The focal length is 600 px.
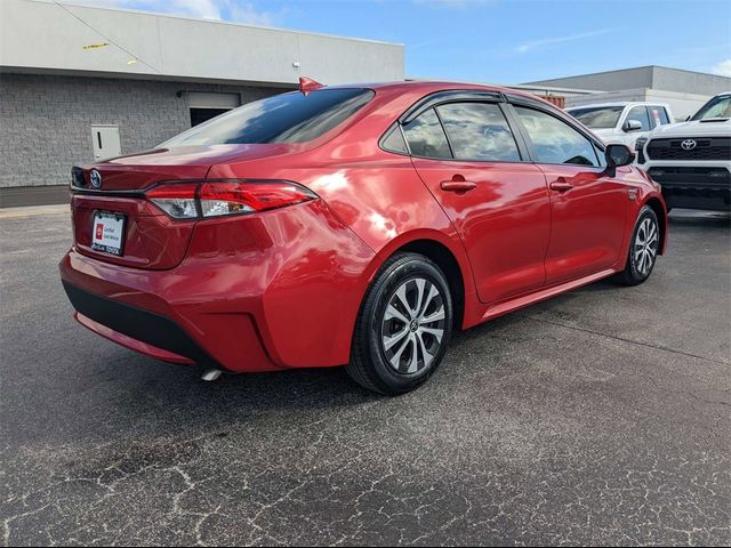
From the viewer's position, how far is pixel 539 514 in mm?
2191

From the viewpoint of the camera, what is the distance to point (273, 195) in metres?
2.56

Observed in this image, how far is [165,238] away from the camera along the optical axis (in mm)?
2598

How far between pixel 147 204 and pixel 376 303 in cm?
114

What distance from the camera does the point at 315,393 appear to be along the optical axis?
3.22 meters

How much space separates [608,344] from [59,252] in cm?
666

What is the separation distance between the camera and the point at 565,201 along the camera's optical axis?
405 cm

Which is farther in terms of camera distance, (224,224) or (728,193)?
(728,193)

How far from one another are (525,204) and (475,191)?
486mm

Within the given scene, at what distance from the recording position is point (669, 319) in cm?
447

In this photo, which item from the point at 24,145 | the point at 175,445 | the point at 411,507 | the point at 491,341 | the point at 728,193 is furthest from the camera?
the point at 24,145

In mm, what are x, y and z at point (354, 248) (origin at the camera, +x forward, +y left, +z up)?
(2775, 50, 120)

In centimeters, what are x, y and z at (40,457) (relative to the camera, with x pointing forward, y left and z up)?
(262, 143, -80)

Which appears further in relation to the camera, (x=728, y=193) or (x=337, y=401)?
(x=728, y=193)

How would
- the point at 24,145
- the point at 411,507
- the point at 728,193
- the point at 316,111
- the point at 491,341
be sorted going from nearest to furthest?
the point at 411,507 < the point at 316,111 < the point at 491,341 < the point at 728,193 < the point at 24,145

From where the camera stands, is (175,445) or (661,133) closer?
(175,445)

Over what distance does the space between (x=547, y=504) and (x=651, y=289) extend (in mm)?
3680

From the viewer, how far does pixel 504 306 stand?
3.75 metres

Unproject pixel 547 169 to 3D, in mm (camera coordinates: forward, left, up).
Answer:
(3957, -1208, 693)

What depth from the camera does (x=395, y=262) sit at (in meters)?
3.00

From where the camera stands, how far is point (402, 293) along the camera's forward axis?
3.04m

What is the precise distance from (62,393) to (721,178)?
320 inches

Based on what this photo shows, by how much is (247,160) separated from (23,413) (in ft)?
5.78
